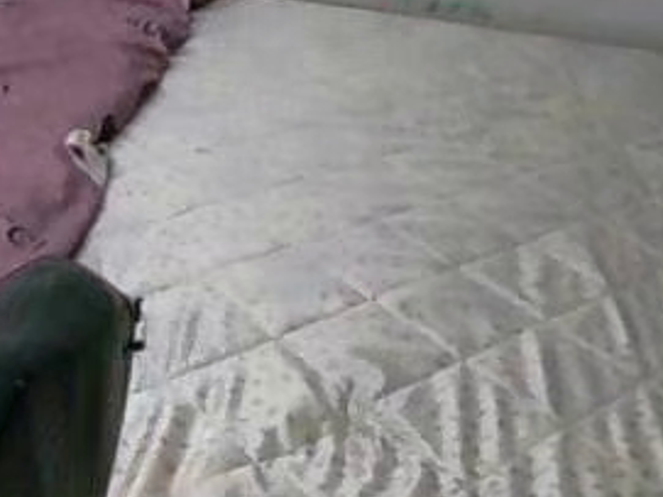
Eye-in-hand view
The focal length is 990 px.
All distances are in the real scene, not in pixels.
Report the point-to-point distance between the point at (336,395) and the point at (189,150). Approximately 15 inches.
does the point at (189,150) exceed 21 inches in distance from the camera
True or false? True.
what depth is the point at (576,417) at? Maybe 27 inches.
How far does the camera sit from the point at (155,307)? Roughly 29 inches.
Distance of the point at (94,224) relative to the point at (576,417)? I get 17 inches.
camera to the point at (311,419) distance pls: 26 inches.
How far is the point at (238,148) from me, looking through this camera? 39 inches.
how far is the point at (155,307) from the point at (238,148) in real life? That's roughly 11 inches.
